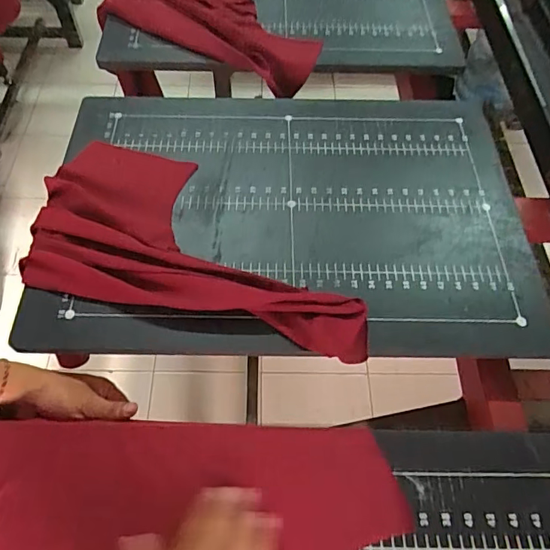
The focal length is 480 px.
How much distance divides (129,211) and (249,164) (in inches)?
6.95

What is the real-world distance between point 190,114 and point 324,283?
1.122 feet

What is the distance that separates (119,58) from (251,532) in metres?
0.723

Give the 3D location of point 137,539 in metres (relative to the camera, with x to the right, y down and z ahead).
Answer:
(-0.117, 0.223, 0.412)

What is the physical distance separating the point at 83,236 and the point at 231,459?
0.304 m

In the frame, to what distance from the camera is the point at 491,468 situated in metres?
0.473

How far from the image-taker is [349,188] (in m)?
0.628

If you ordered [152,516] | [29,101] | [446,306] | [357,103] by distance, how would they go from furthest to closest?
[29,101]
[357,103]
[446,306]
[152,516]

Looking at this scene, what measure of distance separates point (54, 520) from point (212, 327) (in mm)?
224

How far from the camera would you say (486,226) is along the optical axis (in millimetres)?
605

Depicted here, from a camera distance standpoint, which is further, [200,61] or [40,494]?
[200,61]

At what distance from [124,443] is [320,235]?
1.046ft

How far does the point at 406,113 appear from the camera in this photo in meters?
0.704

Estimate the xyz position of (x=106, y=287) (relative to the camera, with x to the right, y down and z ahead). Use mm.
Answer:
(-189, 13, 528)

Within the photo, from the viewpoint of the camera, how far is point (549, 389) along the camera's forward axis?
2.062 ft

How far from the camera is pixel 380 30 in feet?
2.628

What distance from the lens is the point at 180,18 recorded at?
791 mm

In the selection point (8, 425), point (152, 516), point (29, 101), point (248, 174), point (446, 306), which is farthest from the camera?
point (29, 101)

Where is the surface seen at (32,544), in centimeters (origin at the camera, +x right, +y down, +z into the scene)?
(-20.6, 22.7, 41.0)

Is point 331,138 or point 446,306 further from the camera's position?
point 331,138

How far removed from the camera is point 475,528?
0.443m

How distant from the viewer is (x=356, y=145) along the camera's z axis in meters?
0.671

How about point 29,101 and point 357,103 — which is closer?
point 357,103
